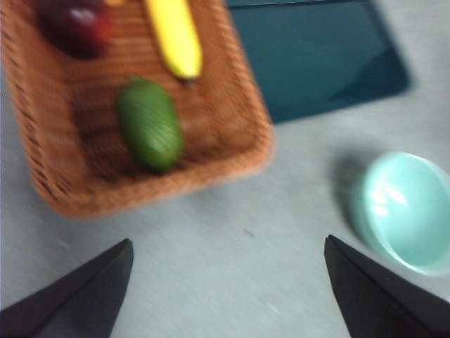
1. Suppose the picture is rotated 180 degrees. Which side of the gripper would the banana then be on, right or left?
right
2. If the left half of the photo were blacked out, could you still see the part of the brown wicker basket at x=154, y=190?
no
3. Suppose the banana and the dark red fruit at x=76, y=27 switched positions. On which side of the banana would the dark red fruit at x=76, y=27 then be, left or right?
right
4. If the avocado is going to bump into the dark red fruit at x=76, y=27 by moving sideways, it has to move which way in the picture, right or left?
left
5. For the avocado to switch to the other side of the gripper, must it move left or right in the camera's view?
right
